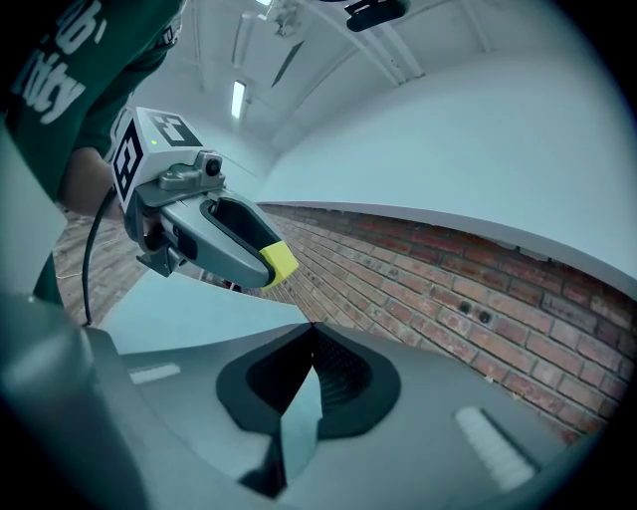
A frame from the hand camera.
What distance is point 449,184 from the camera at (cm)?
41.0 cm.
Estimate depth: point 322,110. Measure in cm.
204.8 cm.
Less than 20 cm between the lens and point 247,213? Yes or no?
Yes.
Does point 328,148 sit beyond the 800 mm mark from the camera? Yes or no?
Yes.
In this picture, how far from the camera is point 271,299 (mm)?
1324 mm.
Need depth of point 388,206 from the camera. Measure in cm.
60.4 cm.
